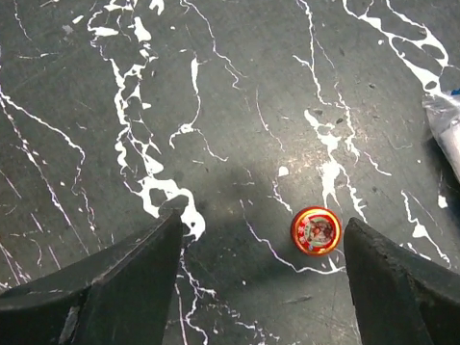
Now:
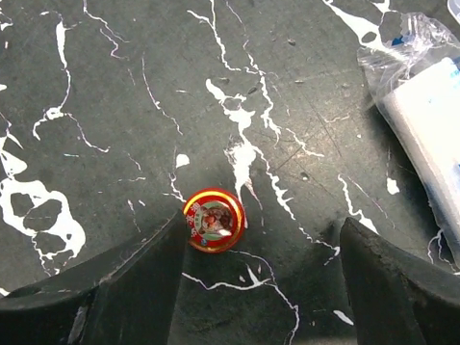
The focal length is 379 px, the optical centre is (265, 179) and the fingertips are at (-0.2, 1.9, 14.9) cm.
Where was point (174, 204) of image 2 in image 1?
[275, 205]
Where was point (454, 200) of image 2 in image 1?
out of view
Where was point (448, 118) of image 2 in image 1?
out of view
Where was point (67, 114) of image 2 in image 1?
[197, 129]
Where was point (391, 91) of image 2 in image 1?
[447, 129]
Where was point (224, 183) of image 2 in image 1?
[314, 191]
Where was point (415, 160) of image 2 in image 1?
out of view
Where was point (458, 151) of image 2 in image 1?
out of view
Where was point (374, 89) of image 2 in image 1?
[434, 126]
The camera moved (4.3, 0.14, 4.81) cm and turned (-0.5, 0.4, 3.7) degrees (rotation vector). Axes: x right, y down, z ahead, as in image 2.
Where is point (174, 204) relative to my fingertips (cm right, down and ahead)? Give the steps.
In image 1: (275, 205)
Lens distortion: small
Without the rotation = (275, 205) rotated by (0.5, -0.4, -3.7) degrees = (274, 201)
Parallax in x = 274 − 174 = 100 px
Pixels from centre = 274 − 265 = 9 px
Depth = (focal length × move right − pixels from centre × move ahead) / parallax = (379 × 4.3 − 9 × 4.81) / 100 = (1629.7 − 43.29) / 100 = 1586.41 / 100 = 15.9 cm
Right of the camera = (x − centre x) × depth / focal length = (174 − 265) × 15.9 / 379 = -3.8 cm
Down from the camera = (y − centre y) × depth / focal length = (204 − 179) × 15.9 / 379 = 1.0 cm
Offset = (right, down, depth) − fingertips = (-3.8, 1.0, 15.9) − (-0.2, 1.9, 14.9) = (-3.6, -0.9, 1.0) cm
Between the fingers? maybe
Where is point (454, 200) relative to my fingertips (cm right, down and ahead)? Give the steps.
In image 1: out of view, so can't triangulate
Estimated depth ≈ 13.9 cm
Right of the camera = (x − centre x) × depth / focal length = (454 − 265) × 13.9 / 379 = 6.9 cm
Down from the camera = (y − centre y) × depth / focal length = (200 − 179) × 13.9 / 379 = 0.8 cm
Offset = (right, down, depth) − fingertips = (6.9, 0.8, 13.9) − (-0.2, 1.9, 14.9) = (7.1, -1.1, -1.0) cm
Between the fingers? no
